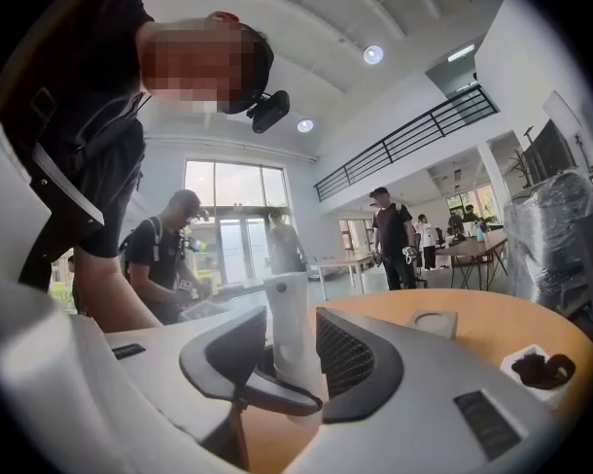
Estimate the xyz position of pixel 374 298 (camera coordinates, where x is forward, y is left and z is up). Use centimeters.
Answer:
(78.7, -46.7, -37.1)

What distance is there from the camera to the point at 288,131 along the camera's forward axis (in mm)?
6297

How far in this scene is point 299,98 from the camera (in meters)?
4.690

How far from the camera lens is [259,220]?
6030mm

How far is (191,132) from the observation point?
4111 millimetres

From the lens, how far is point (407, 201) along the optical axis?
7.215m

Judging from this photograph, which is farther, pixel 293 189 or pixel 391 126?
pixel 293 189

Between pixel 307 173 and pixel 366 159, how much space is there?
10.582 ft

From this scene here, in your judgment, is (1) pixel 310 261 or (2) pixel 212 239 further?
(1) pixel 310 261

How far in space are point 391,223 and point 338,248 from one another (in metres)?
5.636

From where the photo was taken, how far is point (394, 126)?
3.802 meters

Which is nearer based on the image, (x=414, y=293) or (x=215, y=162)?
(x=414, y=293)

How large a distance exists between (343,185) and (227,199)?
16.082 feet

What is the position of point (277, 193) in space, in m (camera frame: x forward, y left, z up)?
(6.701, 0.892, 2.042)

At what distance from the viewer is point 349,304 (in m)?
0.805

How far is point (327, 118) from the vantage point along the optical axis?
19.503ft

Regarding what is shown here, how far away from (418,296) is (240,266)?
549.0cm

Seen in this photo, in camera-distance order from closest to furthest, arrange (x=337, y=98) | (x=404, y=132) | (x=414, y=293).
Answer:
(x=414, y=293)
(x=404, y=132)
(x=337, y=98)

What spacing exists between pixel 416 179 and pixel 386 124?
88.37 inches

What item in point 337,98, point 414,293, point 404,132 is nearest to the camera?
point 414,293

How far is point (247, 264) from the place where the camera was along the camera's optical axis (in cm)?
546.3

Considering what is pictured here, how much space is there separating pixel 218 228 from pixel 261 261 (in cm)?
213.9

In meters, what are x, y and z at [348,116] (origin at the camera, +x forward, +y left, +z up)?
(5.087, -2.301, 5.262)
